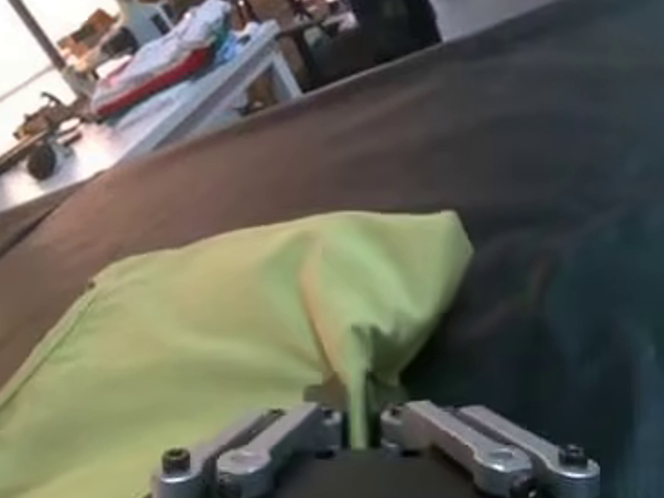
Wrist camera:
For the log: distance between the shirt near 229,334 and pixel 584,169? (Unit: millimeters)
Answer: It's about 190 millimeters.
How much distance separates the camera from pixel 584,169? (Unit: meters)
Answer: It's about 0.299 meters away.
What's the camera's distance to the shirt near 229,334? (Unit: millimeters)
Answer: 272 millimeters, roughly.
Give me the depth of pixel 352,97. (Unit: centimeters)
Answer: The camera is 55.3 centimeters from pixel 352,97.
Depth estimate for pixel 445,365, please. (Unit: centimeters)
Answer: It's 24.1 centimeters away.
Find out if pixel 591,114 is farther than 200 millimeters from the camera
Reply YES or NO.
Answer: YES.
